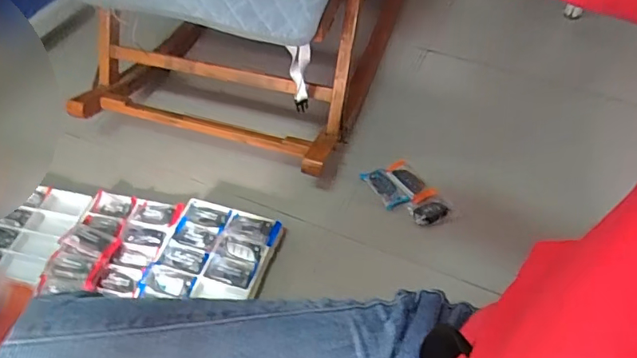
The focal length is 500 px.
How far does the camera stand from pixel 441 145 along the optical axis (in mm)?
1008

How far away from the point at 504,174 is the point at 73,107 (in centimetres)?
82.0

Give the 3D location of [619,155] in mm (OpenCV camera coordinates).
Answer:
(574, -45, 958)

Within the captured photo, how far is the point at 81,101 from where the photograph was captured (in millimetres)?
961

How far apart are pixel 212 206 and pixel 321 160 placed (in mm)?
203

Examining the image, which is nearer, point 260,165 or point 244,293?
point 244,293

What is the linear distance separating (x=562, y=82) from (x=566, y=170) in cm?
17.2

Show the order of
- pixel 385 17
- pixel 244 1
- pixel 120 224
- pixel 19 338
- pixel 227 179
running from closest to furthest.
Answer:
pixel 19 338
pixel 244 1
pixel 120 224
pixel 227 179
pixel 385 17

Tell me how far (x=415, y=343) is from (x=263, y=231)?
0.478 meters

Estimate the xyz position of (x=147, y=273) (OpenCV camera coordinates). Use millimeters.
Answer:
(-269, 149, 788)

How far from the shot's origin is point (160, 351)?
0.327 meters

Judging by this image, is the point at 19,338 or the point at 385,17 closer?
the point at 19,338

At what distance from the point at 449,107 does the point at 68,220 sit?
29.75 inches

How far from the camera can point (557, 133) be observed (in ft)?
3.260

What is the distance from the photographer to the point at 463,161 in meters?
0.995

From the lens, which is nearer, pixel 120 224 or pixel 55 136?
pixel 120 224

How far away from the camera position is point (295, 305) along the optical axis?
1.300 ft

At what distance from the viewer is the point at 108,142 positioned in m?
1.023

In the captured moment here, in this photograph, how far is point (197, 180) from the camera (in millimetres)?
950

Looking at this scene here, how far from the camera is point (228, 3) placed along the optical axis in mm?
739

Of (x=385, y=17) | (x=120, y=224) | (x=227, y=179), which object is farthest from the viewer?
(x=385, y=17)

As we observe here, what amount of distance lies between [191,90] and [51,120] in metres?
0.283

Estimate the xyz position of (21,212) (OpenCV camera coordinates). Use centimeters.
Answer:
(-52.5, 6.0, 88.8)
